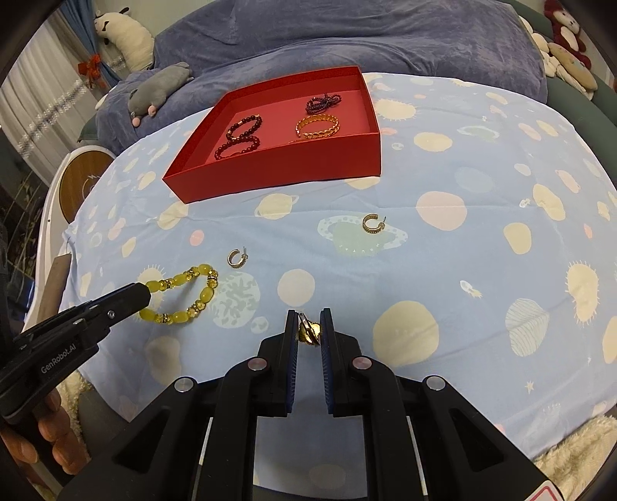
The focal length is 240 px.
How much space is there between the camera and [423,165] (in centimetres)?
21.2

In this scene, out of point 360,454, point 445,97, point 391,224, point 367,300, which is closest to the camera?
point 360,454

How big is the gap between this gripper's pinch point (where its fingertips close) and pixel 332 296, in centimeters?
4.5

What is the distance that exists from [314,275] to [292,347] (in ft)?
0.314

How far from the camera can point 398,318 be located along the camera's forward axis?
0.493ft

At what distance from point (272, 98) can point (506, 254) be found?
0.414m

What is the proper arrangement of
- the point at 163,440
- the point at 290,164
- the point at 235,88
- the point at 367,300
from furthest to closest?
the point at 235,88
the point at 290,164
the point at 367,300
the point at 163,440

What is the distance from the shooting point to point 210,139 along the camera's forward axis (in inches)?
12.24

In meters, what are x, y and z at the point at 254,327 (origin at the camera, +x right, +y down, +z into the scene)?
(-0.042, 0.051, 0.172)

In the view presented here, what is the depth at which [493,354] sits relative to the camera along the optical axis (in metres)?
0.118

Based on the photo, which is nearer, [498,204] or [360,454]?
[360,454]

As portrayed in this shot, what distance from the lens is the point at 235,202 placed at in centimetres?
24.3

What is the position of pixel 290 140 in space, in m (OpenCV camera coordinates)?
(-0.025, -0.152, 0.279)

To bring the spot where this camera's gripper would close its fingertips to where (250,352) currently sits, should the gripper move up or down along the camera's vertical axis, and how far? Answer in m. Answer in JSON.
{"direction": "down", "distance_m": 0.032}

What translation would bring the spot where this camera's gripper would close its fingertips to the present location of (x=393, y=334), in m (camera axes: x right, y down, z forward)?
(0.054, 0.013, 0.017)

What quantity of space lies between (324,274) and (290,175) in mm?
108

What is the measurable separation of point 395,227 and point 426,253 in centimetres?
3.3

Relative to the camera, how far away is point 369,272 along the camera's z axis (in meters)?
0.172

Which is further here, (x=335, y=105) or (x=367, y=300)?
(x=335, y=105)

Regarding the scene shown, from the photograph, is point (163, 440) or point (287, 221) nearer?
point (163, 440)

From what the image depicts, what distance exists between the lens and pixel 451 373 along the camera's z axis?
4.80 inches

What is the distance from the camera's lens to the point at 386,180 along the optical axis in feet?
0.694

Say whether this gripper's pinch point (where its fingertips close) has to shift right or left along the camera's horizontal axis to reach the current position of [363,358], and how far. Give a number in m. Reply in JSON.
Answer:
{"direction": "right", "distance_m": 0.018}

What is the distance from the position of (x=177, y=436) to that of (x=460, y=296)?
0.176 meters

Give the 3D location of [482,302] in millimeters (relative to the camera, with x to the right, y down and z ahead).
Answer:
(124, 31, 138)

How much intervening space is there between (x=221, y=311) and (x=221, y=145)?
0.871 feet

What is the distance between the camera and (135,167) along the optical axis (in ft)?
1.330
